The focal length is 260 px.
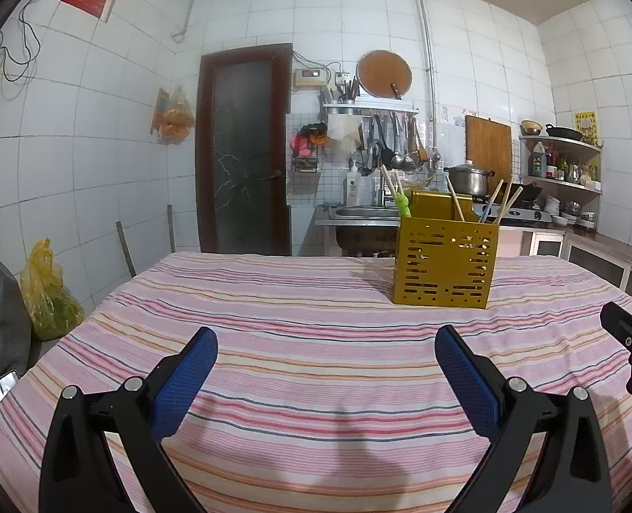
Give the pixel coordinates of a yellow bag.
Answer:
(46, 295)

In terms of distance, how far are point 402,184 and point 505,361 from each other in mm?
1501

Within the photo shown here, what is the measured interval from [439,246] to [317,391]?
253mm

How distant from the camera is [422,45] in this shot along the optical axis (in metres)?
1.316

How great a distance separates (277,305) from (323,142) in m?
1.350

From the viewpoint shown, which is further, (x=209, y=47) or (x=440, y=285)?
(x=209, y=47)

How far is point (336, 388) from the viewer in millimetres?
218

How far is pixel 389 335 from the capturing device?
29.7 centimetres

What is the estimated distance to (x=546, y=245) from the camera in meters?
1.118

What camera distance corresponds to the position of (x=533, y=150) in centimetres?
142.5

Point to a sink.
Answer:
(359,214)

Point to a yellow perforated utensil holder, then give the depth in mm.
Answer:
[446, 265], 347 mm

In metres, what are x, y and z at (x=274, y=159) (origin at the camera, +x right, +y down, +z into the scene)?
(-0.267, -0.620, 1.601)

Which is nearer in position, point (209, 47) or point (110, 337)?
point (110, 337)

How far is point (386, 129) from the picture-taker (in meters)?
1.456

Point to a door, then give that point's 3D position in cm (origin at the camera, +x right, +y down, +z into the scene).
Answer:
(243, 154), at (-47.8, -67.1, 160.6)

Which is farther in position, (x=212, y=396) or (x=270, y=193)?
(x=270, y=193)

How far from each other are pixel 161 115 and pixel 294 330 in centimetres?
179.7

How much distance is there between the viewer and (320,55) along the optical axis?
1381 millimetres

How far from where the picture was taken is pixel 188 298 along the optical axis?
372mm

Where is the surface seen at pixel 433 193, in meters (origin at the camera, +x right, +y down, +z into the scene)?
(0.194, -0.104, 0.398)

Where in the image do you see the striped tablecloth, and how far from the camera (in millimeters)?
(308, 368), 246 millimeters
